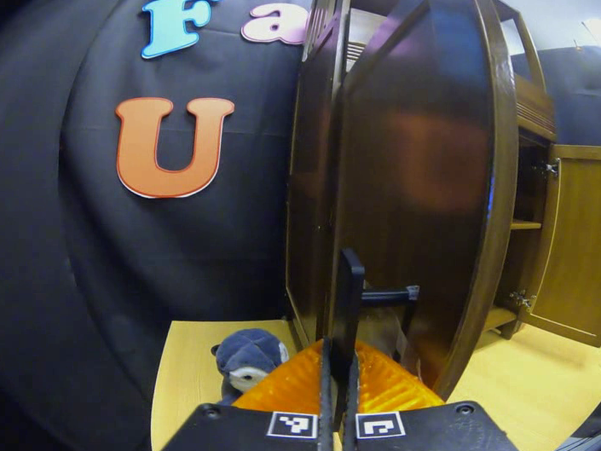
Question: If you measured straight from the plush penguin at <249, 355> to the surface at <388, 175> with a ruler, what would you get? In m, please.
Answer: 0.262 m

Question: How much extra depth does the surface at <176, 161> have over the surface at <349, 331>? In m, please.
Answer: 0.511 m

Question: From where the camera sits, does the surface at <133, 251> lie nearer than the plush penguin at <249, 355>? (Y/N)
Answer: N

Question: Given the surface at <528, 318> and the surface at <402, 405>, return the one farther from the camera.
Answer: the surface at <528, 318>

